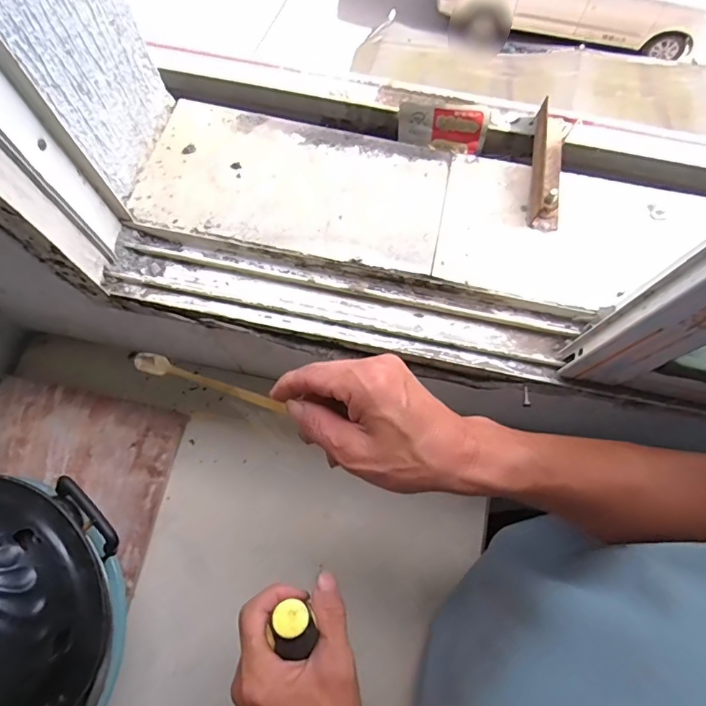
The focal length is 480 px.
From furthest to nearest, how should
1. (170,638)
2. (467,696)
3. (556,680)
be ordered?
(170,638)
(467,696)
(556,680)

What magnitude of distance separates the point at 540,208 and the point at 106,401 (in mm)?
521

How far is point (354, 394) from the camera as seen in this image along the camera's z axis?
0.961 feet

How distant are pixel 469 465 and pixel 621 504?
9.4 cm

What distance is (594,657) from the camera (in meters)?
0.24

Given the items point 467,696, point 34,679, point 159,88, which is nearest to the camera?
point 467,696

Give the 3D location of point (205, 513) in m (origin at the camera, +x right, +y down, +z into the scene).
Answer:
(-0.172, 0.187, 0.563)

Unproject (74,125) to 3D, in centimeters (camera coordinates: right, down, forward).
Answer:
(-20.5, -16.7, 35.6)

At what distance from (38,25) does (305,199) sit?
0.22 metres

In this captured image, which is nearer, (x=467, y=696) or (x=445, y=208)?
(x=467, y=696)

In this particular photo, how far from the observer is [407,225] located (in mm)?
441

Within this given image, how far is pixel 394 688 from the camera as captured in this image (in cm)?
50.7

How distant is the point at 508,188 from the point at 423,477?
30.4 cm

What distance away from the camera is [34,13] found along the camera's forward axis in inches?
11.84

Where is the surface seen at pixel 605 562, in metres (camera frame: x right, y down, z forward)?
(0.161, 0.134, 0.309)

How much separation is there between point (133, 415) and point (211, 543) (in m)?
0.18

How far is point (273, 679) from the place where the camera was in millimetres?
314

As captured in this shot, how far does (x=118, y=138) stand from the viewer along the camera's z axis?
41.1 cm

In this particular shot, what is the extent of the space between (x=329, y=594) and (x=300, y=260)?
0.877 ft

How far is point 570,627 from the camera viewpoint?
28.0 cm

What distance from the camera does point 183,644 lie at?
0.52 meters

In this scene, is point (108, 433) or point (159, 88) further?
point (108, 433)

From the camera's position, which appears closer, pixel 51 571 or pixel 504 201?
pixel 51 571
